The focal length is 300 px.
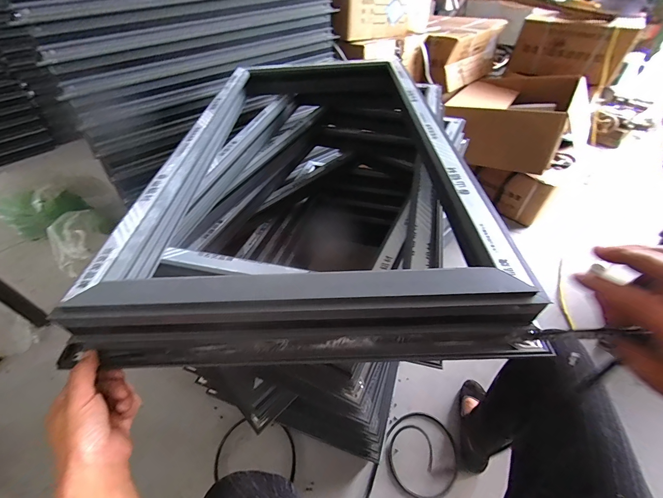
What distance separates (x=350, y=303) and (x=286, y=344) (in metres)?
0.07

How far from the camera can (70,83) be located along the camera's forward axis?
0.78 meters

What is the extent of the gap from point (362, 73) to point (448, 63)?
2.616ft

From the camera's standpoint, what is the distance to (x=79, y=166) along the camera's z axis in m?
1.61

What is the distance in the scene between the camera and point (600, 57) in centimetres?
154.4

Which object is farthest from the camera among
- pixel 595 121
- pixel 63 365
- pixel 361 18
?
pixel 595 121

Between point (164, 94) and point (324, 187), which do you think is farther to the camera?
point (324, 187)

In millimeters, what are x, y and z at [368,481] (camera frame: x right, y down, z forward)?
(100, 625, 807)

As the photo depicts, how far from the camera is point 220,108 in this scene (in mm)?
686

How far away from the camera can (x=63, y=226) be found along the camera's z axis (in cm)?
132.9

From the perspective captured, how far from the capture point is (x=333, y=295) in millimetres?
299

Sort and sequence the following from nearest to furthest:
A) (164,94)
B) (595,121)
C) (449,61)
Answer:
(164,94), (449,61), (595,121)

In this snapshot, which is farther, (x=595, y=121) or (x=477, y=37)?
(x=595, y=121)

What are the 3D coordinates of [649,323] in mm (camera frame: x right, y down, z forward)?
(240, 56, 226)

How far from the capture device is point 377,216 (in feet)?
4.27

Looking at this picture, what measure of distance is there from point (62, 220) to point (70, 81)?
2.831 feet

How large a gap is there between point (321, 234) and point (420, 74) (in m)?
0.91

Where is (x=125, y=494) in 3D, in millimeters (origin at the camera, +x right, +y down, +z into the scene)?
(-192, 228, 278)

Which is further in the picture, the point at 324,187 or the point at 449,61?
the point at 449,61

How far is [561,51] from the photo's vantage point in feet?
4.93

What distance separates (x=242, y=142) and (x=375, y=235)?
29.94 inches

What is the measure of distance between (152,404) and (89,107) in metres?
0.88

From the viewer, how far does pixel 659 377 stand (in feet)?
0.77
